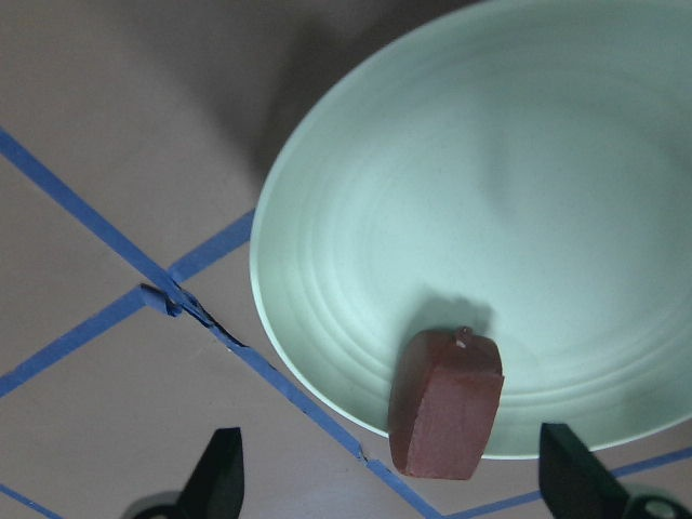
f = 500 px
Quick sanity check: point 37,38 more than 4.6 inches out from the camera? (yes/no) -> yes
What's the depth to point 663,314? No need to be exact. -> Around 20 centimetres.
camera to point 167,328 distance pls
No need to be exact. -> About 24 centimetres.
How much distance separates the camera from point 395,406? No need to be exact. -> Depth: 22 centimetres.
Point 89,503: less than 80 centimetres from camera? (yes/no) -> yes
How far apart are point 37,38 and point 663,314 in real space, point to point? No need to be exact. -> About 25 centimetres, straight-line.
